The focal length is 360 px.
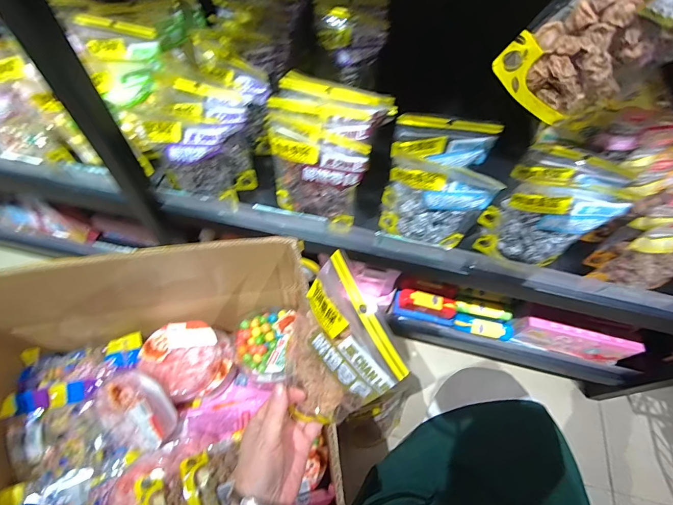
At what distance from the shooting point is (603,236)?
52.8cm

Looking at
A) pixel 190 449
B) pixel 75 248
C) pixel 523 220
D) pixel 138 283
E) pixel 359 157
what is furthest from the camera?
pixel 75 248

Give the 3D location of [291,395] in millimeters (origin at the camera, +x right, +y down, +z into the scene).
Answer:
(-43, 135, 340)

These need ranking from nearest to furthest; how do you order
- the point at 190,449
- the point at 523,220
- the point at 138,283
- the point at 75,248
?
the point at 523,220 → the point at 138,283 → the point at 190,449 → the point at 75,248

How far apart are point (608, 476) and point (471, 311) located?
486 mm

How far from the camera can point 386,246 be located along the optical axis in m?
0.512

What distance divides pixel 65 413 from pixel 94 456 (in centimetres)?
9.2

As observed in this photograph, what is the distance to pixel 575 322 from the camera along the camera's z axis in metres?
0.670

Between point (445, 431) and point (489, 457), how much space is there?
5.8 cm

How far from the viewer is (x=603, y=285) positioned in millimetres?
477

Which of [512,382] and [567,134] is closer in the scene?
[512,382]

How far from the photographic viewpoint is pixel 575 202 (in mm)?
401

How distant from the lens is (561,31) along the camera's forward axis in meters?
0.269

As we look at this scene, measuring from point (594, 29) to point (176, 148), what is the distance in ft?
1.379

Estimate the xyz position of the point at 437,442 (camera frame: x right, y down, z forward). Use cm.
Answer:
(13.2, 24.9, 47.0)

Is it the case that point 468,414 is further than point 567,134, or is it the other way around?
point 567,134

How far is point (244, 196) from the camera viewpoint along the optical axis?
531 millimetres

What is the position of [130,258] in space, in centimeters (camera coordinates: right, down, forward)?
(-28.4, 0.8, 49.3)

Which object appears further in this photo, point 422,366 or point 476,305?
point 422,366

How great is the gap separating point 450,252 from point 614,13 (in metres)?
0.296

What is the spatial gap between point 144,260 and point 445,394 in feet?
1.531

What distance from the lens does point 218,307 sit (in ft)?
2.279

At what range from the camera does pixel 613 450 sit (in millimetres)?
774
